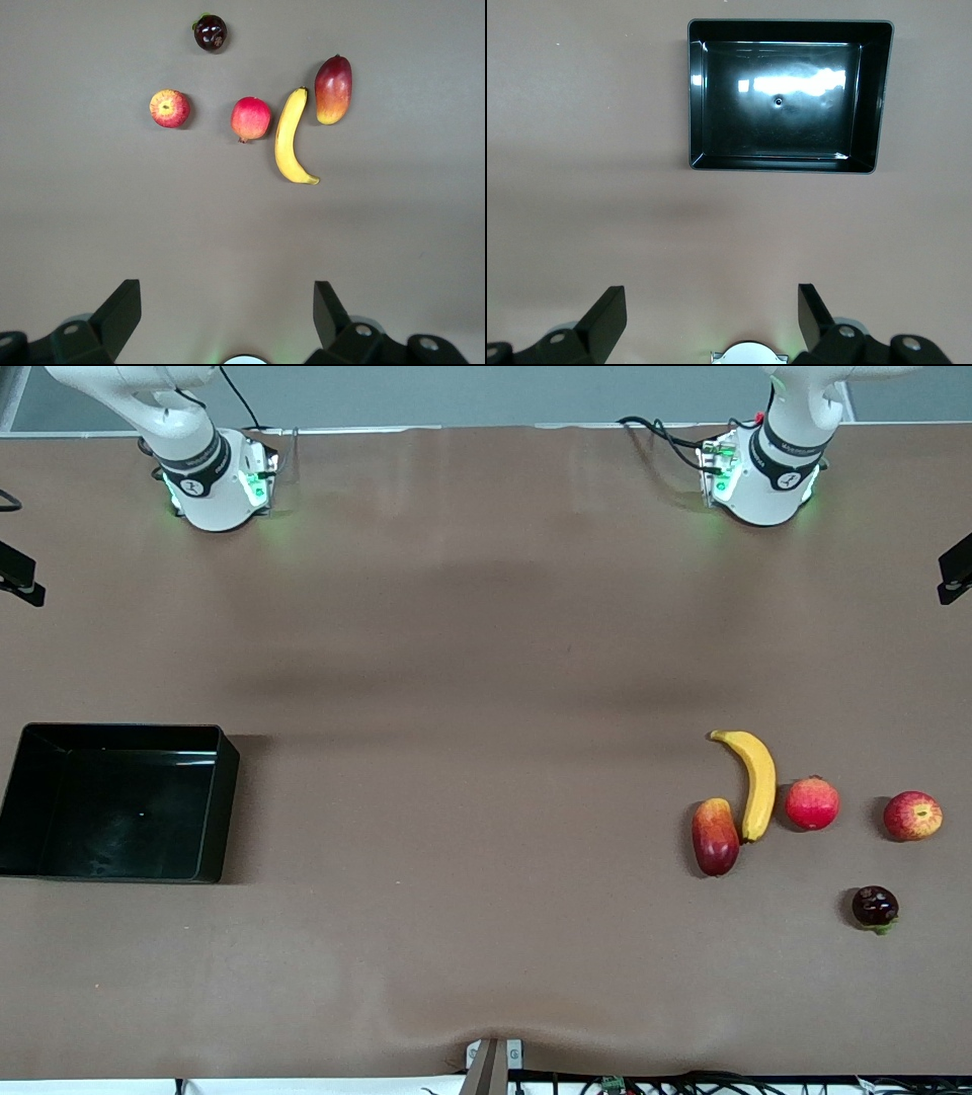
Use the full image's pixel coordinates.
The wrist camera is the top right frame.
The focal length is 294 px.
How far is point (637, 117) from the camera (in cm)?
59.6
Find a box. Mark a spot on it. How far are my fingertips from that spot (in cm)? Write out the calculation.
Where the fingertips would meet: pixel (712, 290), depth ≈ 16.4 cm
Box: pixel (697, 99), depth ≈ 54.9 cm
Forward = object depth - fingertip depth = 54.9 - 16.4 = 38.5 cm
Right of the fingertips ≈ -5.3 cm
Down from the fingertips ≈ -21.6 cm
Straight-line distance = √(forward² + right² + down²) = √(38.5² + (-5.3)² + (-21.6)²) = 44.5 cm
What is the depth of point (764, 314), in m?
0.687
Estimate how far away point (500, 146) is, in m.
0.621
